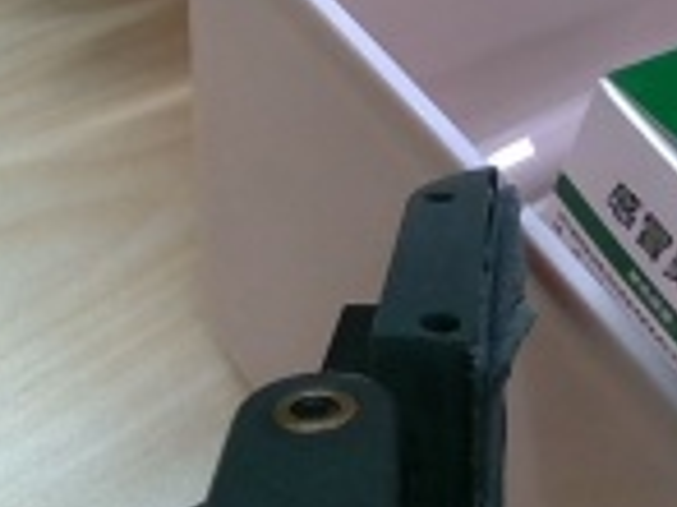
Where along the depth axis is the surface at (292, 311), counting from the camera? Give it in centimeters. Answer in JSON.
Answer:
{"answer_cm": 19.2}
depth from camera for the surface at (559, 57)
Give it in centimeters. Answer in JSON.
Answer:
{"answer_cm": 26.6}
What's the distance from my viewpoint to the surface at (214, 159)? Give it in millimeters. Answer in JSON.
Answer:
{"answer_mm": 189}
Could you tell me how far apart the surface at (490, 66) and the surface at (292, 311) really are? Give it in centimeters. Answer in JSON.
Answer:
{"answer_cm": 9.6}
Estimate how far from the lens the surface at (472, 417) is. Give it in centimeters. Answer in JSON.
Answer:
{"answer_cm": 7.6}
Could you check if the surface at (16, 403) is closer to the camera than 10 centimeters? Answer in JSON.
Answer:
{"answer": false}
